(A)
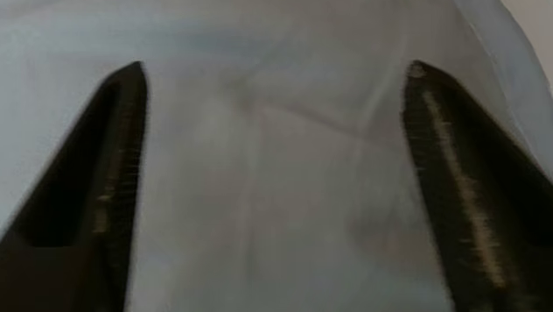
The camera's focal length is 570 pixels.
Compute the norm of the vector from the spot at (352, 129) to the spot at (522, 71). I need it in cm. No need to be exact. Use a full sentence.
Measured in 3D, the distance from the spot at (352, 129) to the spot at (522, 71) is 7 cm.

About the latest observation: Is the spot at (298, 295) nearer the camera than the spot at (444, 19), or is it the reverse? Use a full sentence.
Of the two, the spot at (298, 295) and the spot at (444, 19), the one nearest the camera is the spot at (298, 295).

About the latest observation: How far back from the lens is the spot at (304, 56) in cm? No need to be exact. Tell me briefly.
The depth of the spot at (304, 56) is 17 cm.

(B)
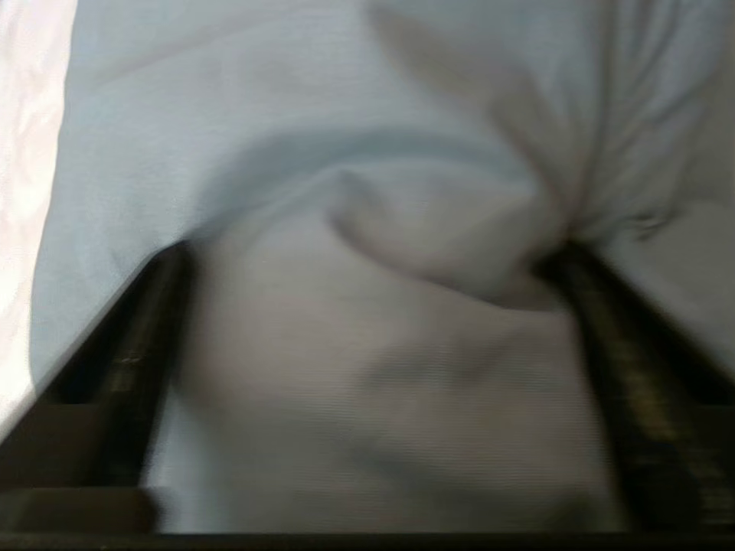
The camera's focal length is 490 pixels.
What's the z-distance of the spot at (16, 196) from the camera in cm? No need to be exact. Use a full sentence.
Along the camera's viewing axis, the spot at (16, 196) is 79 cm out.

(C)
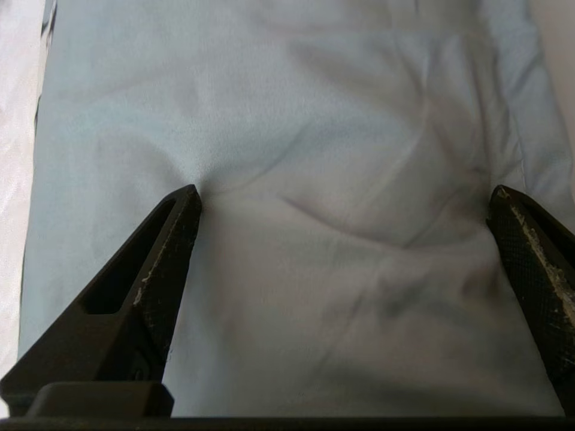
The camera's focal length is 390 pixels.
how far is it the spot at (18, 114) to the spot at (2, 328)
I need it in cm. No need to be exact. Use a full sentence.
A string stretched from the spot at (18, 114) to the spot at (2, 328) would measure 40 cm.

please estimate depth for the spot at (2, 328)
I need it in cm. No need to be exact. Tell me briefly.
The spot at (2, 328) sits 64 cm from the camera.

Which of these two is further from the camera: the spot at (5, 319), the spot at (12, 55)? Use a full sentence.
In terms of distance to the camera, between the spot at (5, 319) and the spot at (12, 55) the larger belongs to the spot at (12, 55).

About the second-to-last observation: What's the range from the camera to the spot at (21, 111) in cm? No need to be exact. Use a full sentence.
In camera coordinates, the spot at (21, 111) has a depth of 82 cm.

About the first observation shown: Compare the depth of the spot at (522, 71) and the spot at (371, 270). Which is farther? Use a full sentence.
Looking at the spot at (522, 71) and the spot at (371, 270), the one further back is the spot at (522, 71).

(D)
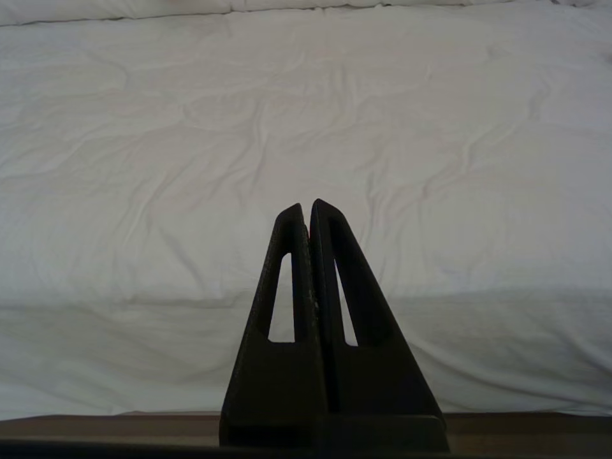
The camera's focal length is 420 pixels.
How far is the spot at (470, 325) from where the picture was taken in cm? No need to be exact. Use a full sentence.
The camera is separated from the spot at (470, 325) by 48 cm.

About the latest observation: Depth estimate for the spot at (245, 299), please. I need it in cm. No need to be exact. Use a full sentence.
The spot at (245, 299) lies at roughly 45 cm from the camera.

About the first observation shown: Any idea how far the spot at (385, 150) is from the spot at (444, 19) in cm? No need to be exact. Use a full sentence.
The vector from the spot at (385, 150) to the spot at (444, 19) has a length of 5 cm.

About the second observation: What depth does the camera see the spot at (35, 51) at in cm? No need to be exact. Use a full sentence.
The photo places the spot at (35, 51) at a depth of 80 cm.

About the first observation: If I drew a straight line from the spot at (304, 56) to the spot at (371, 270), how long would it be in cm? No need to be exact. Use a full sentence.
Measured in 3D, the distance from the spot at (304, 56) to the spot at (371, 270) is 6 cm.

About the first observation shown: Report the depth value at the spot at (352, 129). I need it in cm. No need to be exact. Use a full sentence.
As far as I can tell, the spot at (352, 129) is 16 cm from the camera.

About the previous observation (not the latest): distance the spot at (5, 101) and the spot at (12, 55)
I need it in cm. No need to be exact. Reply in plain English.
Straight-line distance, the spot at (5, 101) to the spot at (12, 55): 10 cm.

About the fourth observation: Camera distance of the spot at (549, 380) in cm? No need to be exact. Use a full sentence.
The distance from the camera to the spot at (549, 380) is 53 cm.

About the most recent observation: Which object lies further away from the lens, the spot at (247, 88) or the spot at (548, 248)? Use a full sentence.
Looking at the spot at (247, 88) and the spot at (548, 248), the one further back is the spot at (247, 88).

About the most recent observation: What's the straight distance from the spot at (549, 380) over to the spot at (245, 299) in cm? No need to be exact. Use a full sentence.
The 3D distance between the spot at (549, 380) and the spot at (245, 299) comes to 40 cm.

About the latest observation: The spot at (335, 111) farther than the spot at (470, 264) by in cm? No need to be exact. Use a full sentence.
From the viewpoint, the spot at (335, 111) is farther than the spot at (470, 264) by approximately 24 cm.

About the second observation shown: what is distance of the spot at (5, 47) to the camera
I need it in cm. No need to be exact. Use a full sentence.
The estimated depth of the spot at (5, 47) from the camera is 92 cm.

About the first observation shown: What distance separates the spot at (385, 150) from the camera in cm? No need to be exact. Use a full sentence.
Seen from the camera, the spot at (385, 150) lies at a depth of 16 cm.

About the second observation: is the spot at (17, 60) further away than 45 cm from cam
Yes

